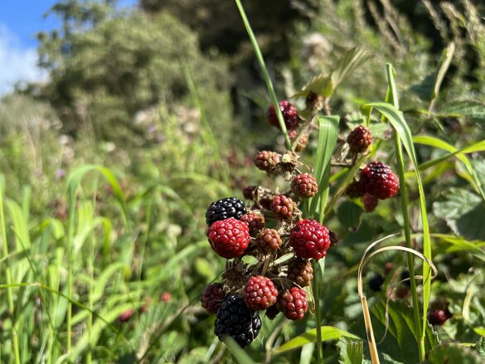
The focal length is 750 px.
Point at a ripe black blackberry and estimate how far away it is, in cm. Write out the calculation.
Position in the image: (237, 322)
Edges: (221, 304), (254, 339)
Size in the image = √((254 - 221)² + (339 - 304)²) = 48 px
Physical size ≈ 2.0 cm
Distance = focal length · physical size / size in the image = 750 · 2.0 / 48 = 31.2 cm
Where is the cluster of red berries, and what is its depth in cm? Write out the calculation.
Position in the image: (265, 244)
Edges: (240, 345), (295, 109)
Size in the image = √((295 - 240)² + (345 - 109)²) = 242 px
Physical size ≈ 10.4 cm
Distance = focal length · physical size / size in the image = 750 · 10.4 / 242 = 32.2 cm
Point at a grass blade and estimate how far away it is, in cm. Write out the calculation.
Position in the image: (323, 162)
Edges: (319, 220), (329, 116)
Size in the image = √((329 - 319)² + (220 - 116)²) = 104 px
Physical size ≈ 4.8 cm
Distance = focal length · physical size / size in the image = 750 · 4.8 / 104 = 34.6 cm
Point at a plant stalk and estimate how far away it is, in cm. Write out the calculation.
Position in the image: (406, 213)
Edges: (389, 64), (421, 360)
Size in the image = √((421 - 389)² + (360 - 64)²) = 298 px
Physical size ≈ 13.2 cm
Distance = focal length · physical size / size in the image = 750 · 13.2 / 298 = 33.2 cm
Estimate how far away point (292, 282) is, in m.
0.319
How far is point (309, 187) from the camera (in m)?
0.326
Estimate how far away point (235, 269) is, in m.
0.329
